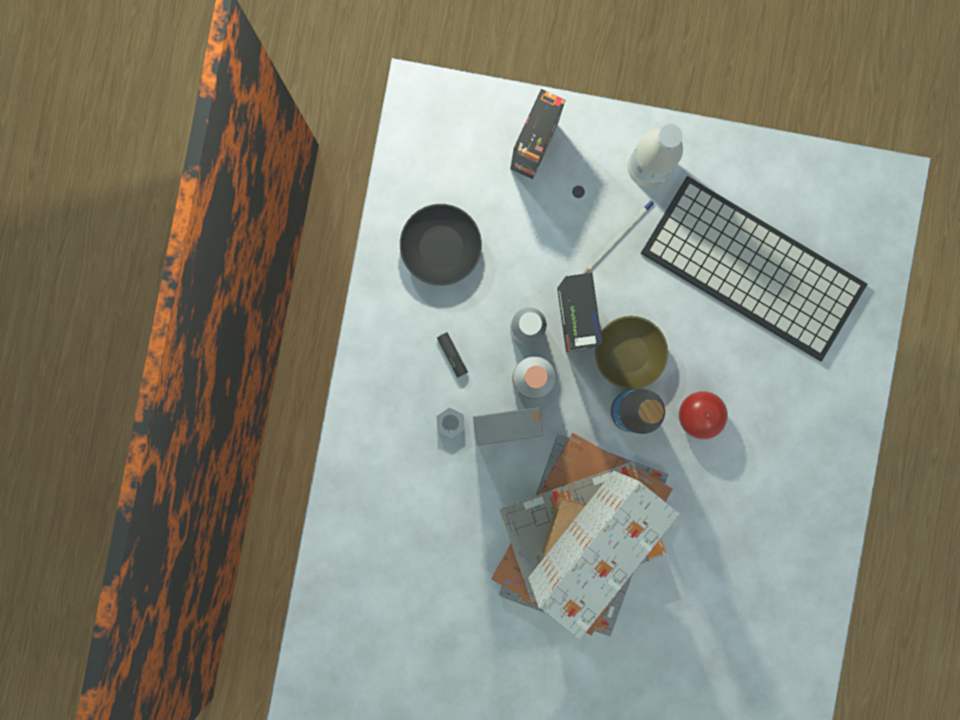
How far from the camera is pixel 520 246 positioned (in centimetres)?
203.9

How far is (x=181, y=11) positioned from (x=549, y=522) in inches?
61.67

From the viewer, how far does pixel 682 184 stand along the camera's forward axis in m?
2.031

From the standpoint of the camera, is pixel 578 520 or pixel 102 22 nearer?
pixel 578 520

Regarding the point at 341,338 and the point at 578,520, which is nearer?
the point at 578,520

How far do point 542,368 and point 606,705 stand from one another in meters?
0.503

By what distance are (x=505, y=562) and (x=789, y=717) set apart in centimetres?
46.2

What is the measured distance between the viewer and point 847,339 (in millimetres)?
2038

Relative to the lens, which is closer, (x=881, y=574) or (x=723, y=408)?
(x=723, y=408)

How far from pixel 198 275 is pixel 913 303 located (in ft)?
5.332

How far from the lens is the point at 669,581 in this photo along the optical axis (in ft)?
6.638

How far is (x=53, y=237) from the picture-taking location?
2.967m

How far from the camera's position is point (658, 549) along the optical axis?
6.499 ft

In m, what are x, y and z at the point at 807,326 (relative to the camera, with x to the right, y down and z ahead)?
(0.466, -0.048, 2.021)

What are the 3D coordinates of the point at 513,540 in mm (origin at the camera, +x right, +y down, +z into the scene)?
(47, 252, 1980)

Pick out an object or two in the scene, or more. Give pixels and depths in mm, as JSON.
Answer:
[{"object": "bowl", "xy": [631, 352], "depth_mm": 2031}, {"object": "bottle", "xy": [528, 326], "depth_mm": 1912}]

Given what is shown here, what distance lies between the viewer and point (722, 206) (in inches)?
79.88

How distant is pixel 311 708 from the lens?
2013mm
